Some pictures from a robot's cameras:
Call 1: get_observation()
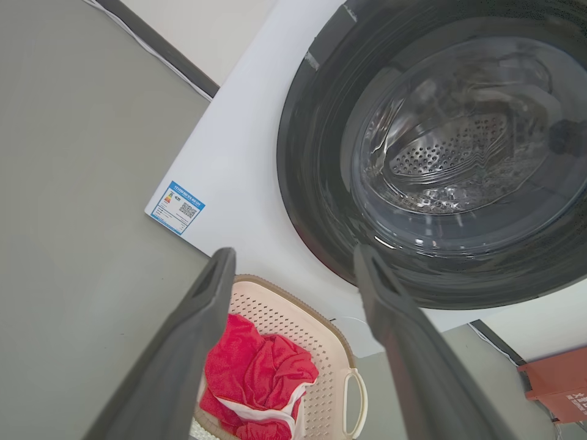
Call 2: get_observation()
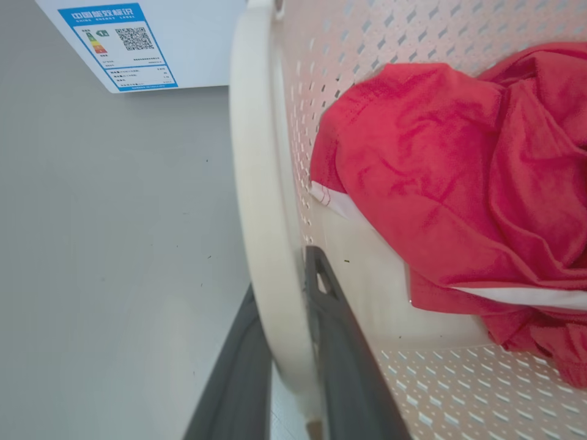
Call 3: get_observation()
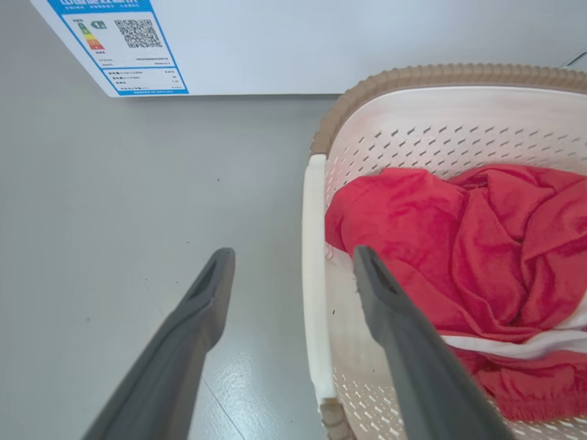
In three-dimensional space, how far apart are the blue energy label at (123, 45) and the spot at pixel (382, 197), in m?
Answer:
~0.260 metres
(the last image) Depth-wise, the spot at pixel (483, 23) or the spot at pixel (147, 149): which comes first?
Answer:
the spot at pixel (483, 23)
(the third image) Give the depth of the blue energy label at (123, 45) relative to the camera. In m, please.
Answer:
~0.250 metres
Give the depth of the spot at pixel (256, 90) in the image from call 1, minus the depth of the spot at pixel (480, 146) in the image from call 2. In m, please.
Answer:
0.185 metres
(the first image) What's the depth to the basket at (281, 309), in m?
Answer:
~0.573 metres
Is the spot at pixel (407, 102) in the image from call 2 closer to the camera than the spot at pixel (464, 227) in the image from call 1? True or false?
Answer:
true
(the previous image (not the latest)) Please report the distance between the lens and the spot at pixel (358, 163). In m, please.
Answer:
~0.212 metres
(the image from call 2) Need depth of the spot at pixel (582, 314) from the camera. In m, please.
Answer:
~0.182 metres
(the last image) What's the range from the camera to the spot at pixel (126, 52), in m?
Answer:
~0.259 metres
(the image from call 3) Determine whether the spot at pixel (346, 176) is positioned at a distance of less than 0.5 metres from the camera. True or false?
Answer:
true
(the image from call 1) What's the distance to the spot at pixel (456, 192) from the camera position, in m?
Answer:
~0.463 metres
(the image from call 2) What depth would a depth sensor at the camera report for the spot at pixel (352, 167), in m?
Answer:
~0.211 metres
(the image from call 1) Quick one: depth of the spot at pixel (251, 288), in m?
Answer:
~0.532 metres
